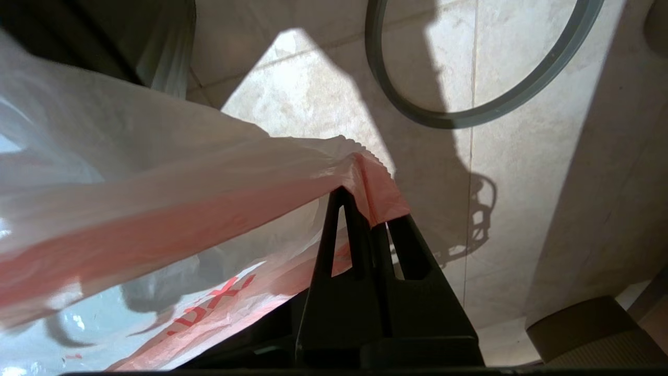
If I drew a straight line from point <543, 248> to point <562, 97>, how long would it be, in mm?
397
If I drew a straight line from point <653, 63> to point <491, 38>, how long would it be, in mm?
257
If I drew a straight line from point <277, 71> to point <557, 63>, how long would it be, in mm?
332
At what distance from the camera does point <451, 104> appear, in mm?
424
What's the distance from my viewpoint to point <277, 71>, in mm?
358
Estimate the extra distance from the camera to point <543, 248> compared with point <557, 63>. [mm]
322
